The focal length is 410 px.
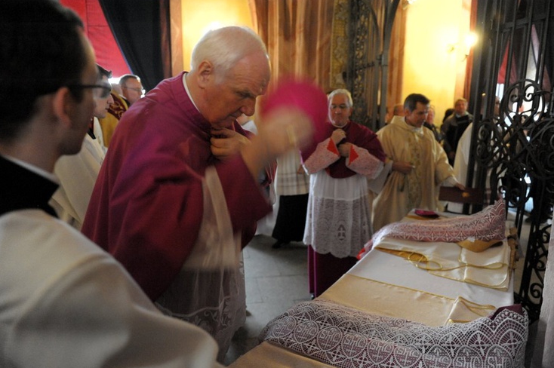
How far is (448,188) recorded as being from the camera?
3.05 meters

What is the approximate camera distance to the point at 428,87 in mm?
7946

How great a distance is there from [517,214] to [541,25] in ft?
4.00

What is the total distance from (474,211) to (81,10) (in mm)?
5131

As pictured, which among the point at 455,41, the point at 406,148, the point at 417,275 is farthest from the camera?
the point at 455,41

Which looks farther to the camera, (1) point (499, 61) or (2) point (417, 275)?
(1) point (499, 61)

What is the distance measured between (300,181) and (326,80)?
1.80m

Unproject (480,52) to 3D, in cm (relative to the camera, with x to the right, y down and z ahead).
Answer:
(154, -100, 315)

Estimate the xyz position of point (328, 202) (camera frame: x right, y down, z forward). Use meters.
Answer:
(0.44, 0.16, 3.52)

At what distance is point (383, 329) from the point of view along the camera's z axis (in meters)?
1.38

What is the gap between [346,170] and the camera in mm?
3485

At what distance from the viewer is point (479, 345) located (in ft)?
3.95

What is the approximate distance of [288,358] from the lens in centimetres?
128

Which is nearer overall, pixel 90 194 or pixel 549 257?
pixel 549 257

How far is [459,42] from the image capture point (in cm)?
798

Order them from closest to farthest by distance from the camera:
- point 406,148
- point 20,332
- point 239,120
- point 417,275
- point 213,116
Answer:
point 20,332 < point 213,116 < point 417,275 < point 406,148 < point 239,120

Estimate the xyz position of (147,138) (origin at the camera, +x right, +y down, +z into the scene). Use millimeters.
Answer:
(-401, -141, 1285)

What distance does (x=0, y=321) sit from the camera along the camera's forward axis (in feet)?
1.89

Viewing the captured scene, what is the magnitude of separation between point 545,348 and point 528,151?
167 centimetres

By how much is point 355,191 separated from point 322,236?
469mm

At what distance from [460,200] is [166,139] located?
2412 mm

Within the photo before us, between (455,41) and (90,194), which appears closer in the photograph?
(90,194)

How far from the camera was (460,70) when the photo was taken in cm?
797
